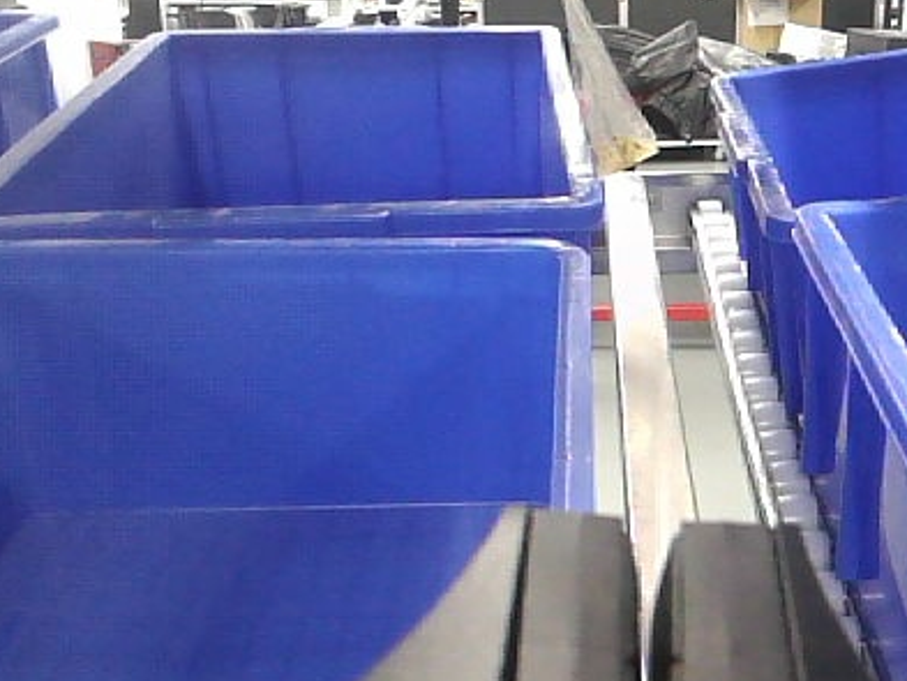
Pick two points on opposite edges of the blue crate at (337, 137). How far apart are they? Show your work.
True size ≈ 35.7 cm
Endpoints: (31, 136), (585, 138)
Size in pixels = √((585 - 31)² + (138 - 136)²) = 554 px
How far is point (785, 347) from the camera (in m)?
0.738
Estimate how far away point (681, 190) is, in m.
1.143
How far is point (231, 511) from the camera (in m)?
0.635
